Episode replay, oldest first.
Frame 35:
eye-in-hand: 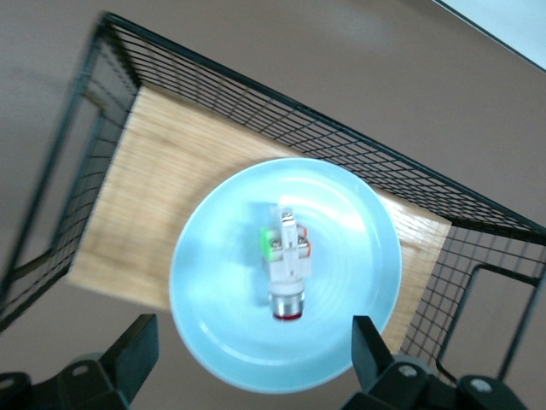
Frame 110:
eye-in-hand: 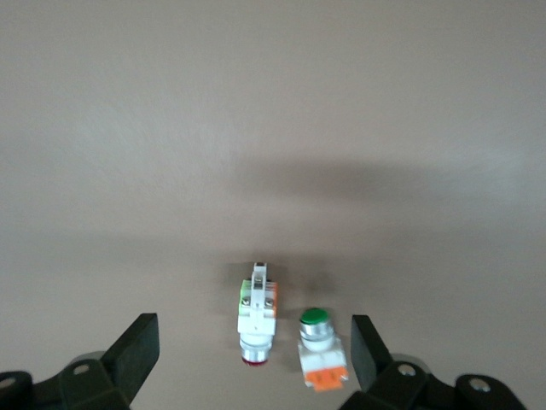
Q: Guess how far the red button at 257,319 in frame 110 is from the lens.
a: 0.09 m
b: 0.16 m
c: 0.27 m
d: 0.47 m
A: c
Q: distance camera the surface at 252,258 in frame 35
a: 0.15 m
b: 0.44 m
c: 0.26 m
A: c
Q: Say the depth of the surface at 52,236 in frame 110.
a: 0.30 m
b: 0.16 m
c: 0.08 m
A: a
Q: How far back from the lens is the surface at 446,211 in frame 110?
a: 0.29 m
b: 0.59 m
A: a
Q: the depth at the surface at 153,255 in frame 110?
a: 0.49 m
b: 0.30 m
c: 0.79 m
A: b
